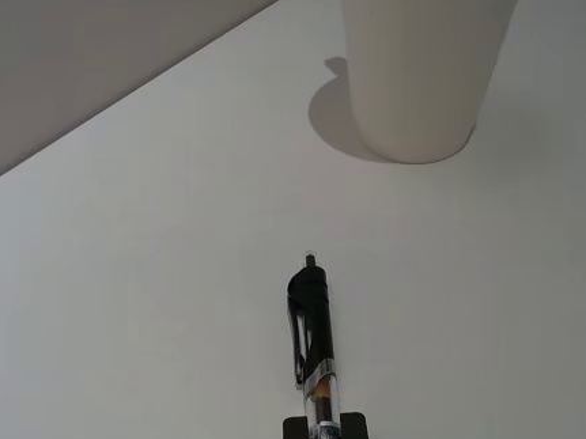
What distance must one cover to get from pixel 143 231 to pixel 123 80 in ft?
0.441

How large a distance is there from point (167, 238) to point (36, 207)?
0.224 feet

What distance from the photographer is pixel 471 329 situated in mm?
205

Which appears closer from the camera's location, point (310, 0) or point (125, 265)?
point (125, 265)

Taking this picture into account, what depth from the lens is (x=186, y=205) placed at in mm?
247

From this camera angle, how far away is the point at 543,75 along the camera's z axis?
0.322 metres

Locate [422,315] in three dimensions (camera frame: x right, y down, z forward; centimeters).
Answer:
(5.1, 3.8, 20.9)

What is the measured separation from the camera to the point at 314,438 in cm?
15.7

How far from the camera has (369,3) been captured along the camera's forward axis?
0.220 m

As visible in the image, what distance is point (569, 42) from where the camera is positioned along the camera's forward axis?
349 millimetres

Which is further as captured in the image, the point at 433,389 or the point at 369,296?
the point at 369,296

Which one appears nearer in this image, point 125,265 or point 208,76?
point 125,265

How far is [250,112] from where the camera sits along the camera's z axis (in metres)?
0.306

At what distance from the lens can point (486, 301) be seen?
0.701 feet

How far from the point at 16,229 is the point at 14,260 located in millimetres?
20

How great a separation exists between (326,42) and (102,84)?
0.144 m

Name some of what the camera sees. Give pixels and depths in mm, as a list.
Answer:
- pen holder (424, 45): 221 mm

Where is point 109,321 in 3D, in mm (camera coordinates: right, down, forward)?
(-69, 38, 200)
